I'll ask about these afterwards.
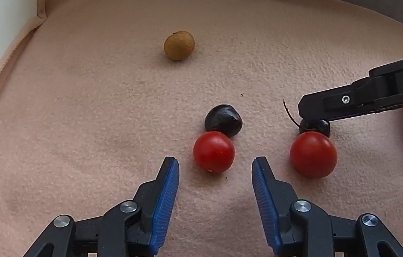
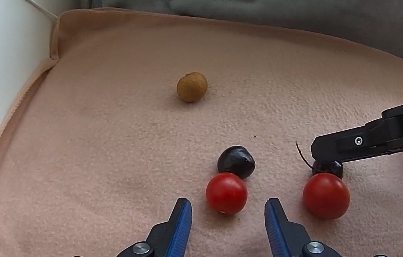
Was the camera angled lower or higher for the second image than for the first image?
higher
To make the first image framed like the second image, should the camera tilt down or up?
up
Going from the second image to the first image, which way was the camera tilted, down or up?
down
